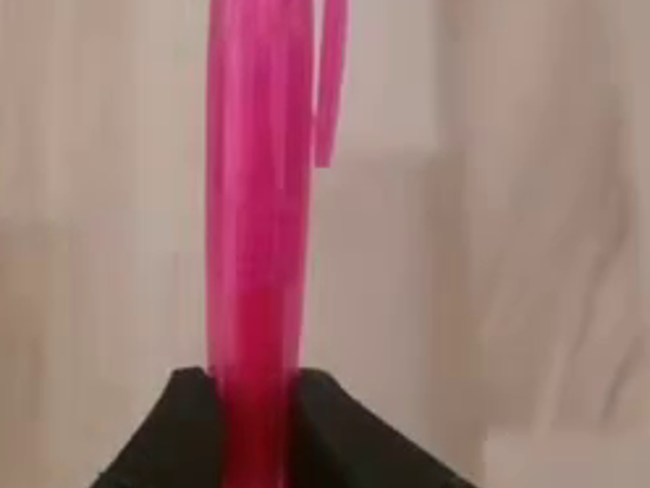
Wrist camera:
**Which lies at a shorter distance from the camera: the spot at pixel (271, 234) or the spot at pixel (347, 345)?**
spot at pixel (271, 234)

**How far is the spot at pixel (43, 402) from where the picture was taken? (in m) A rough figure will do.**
0.22

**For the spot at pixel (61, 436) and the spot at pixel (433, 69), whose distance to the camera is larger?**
spot at pixel (433, 69)

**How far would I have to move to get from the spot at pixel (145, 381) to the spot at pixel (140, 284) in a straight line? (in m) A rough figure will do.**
0.03

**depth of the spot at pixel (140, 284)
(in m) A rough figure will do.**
0.23

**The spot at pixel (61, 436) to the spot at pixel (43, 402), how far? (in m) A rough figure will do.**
0.01

